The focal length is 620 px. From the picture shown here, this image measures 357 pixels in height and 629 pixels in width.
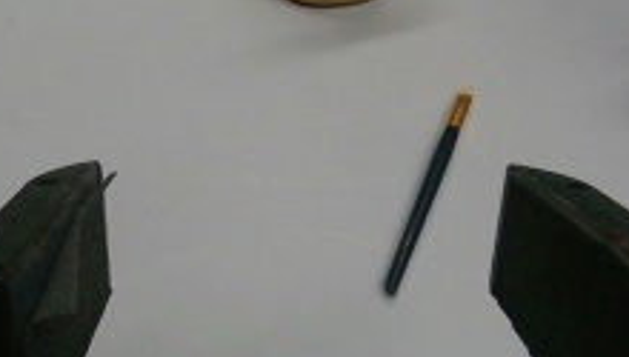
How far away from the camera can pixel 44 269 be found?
0.072 metres

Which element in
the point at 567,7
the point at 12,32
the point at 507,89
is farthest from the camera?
the point at 567,7

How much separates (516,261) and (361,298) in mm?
130

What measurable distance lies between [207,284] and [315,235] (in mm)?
50

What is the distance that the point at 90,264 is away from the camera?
0.086m

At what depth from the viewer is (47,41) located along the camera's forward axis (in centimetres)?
27.6

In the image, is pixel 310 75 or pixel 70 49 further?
pixel 310 75

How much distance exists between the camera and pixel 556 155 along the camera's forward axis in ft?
1.068

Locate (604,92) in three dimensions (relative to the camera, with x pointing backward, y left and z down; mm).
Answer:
(-387, -169, -51)

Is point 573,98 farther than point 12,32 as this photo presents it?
Yes

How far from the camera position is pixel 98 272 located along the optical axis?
0.291 feet

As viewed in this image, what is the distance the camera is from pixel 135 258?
207mm

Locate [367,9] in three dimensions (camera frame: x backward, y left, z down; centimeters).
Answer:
(-38.3, -3.1, -10.2)

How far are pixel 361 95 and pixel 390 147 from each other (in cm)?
3.7

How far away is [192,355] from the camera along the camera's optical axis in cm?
18.8

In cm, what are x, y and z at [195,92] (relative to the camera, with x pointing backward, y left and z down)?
(-28.1, 5.5, -3.9)

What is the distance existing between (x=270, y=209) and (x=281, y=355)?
0.063 metres

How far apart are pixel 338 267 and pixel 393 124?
0.098 meters

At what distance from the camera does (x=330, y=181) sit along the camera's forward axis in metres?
0.263

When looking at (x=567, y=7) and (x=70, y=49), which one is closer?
(x=70, y=49)

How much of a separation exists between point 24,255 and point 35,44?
23.6cm

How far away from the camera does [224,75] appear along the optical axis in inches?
11.62

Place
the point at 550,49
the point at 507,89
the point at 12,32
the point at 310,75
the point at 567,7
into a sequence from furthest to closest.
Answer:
the point at 567,7
the point at 550,49
the point at 507,89
the point at 310,75
the point at 12,32
